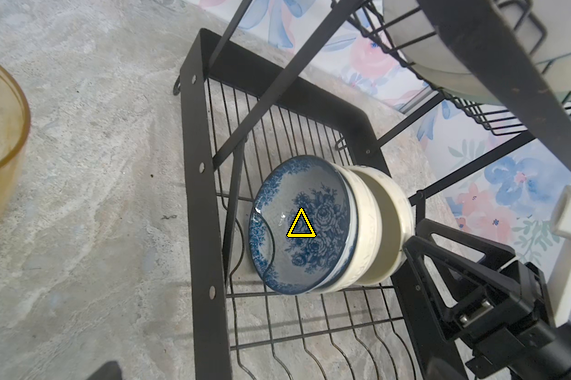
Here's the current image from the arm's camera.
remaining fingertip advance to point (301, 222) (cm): 20.8
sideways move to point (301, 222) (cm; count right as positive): +3.0
